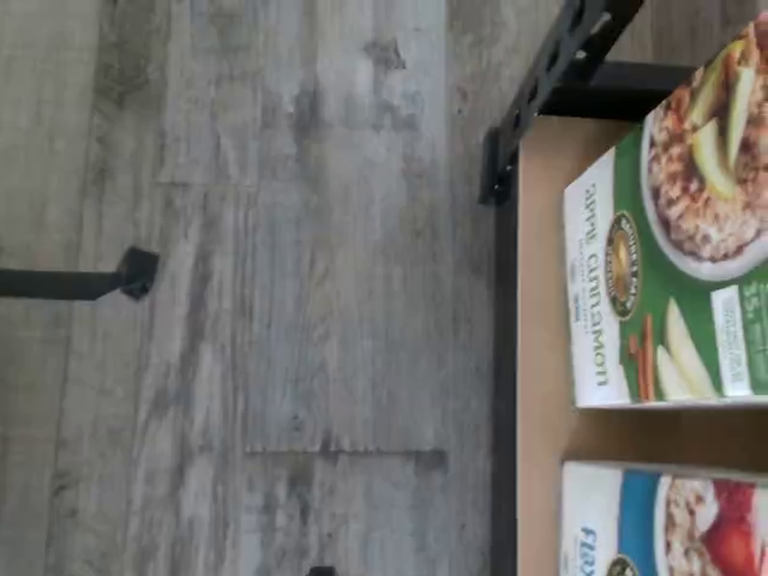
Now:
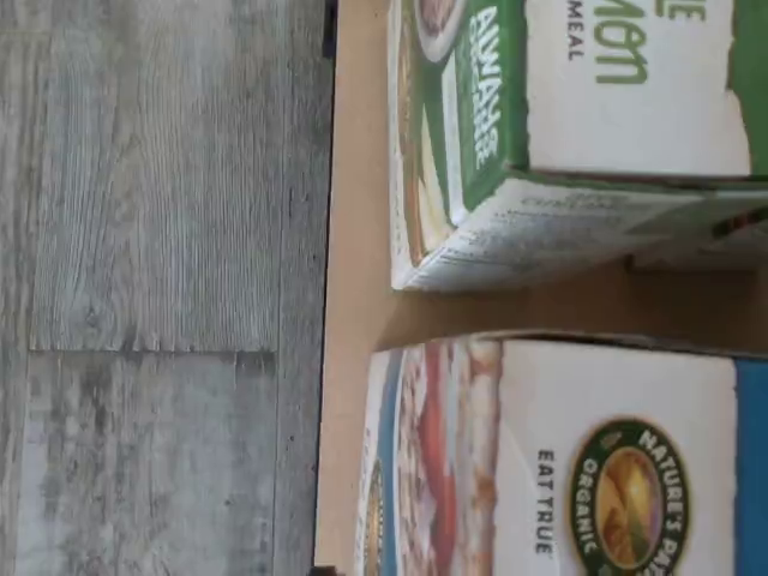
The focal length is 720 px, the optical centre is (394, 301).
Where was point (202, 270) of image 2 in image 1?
[384, 382]
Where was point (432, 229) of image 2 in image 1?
[686, 391]
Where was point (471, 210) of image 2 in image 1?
[757, 394]
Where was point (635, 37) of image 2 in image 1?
out of view
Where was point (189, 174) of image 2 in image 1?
[371, 301]
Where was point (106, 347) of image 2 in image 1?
[308, 449]
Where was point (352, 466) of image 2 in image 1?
[548, 556]
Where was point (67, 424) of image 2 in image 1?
[277, 516]
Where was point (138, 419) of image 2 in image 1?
[336, 511]
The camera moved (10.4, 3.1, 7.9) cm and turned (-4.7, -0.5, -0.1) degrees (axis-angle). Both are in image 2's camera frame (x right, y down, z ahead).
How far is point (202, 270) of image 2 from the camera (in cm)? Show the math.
In image 1: (384, 382)
Lens distortion: small
With the camera's turn undone = (384, 382) rotated by (4.7, 0.5, 0.1) degrees = (390, 323)
Shift in x = 390 − 202 = 188 px
Pixels from centre = 390 − 394 = -4 px
Depth = (focal length × move right − pixels from centre × move ahead) / shift = (720 × 10.4 − (-4) × 7.9) / 188 = (7488 − (-31.6)) / 188 = 7519.6 / 188 = 40.0 cm
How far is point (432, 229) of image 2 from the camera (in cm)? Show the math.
In image 1: (686, 391)
Lens distortion: small
With the camera's turn undone = (686, 391) rotated by (4.7, 0.5, 0.1) degrees = (691, 332)
Shift in x = 691 − 432 = 259 px
Pixels from centre = 691 − 394 = 297 px
Depth = (focal length × move right − pixels from centre × move ahead) / shift = (720 × 10.4 − 297 × 7.9) / 259 = (7488 − 2346.3) / 259 = 5141.7 / 259 = 19.9 cm
